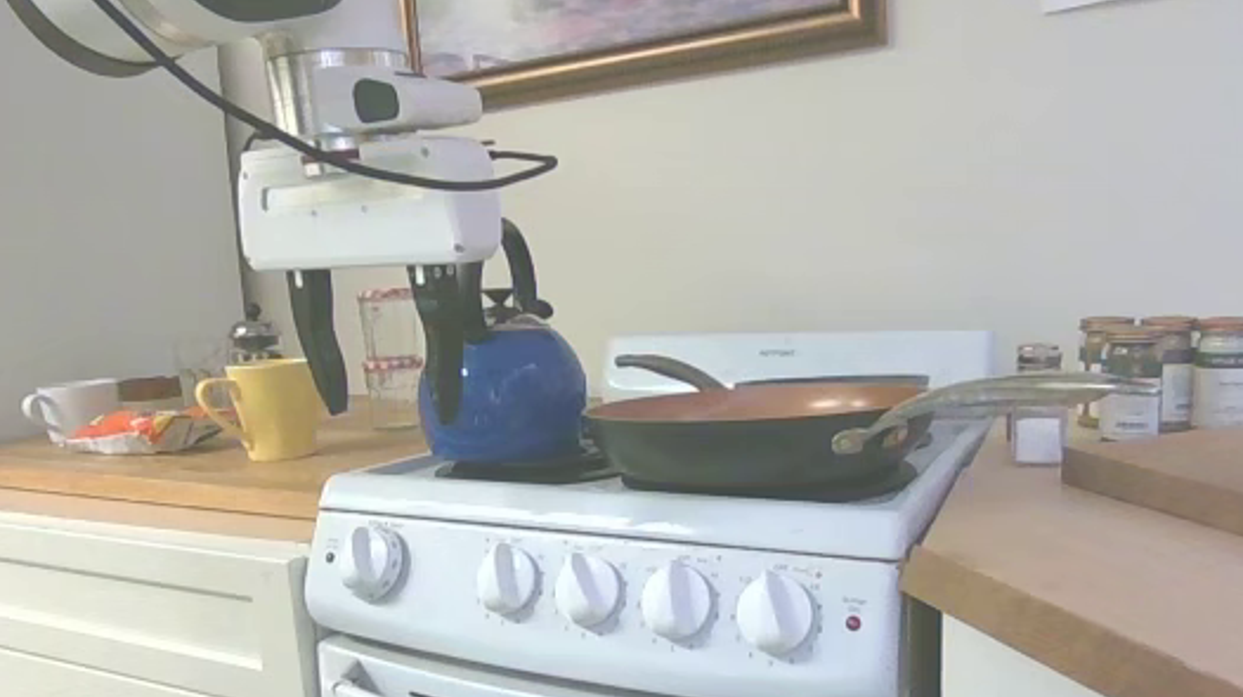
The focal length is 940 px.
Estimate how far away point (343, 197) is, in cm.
57.7
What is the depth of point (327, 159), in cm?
55.7
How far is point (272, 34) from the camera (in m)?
0.530
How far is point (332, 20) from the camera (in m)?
0.526
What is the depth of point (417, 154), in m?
0.531
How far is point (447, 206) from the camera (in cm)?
52.8
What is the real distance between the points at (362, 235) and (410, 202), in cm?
4.5
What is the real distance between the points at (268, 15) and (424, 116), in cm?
9.1
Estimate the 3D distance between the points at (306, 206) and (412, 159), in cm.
9.8
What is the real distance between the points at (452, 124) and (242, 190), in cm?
17.3
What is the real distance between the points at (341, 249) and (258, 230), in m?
0.077
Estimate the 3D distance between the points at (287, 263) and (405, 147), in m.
0.139
